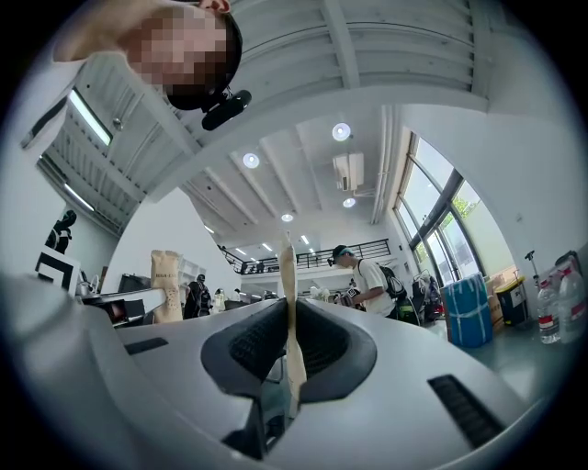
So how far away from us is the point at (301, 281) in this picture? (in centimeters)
601.4
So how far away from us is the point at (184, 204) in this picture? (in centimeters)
311.2
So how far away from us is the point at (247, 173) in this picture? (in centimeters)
519.8
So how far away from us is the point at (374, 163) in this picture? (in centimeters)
431.3
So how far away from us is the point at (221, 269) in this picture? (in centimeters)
404.2
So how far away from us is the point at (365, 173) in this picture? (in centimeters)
468.9
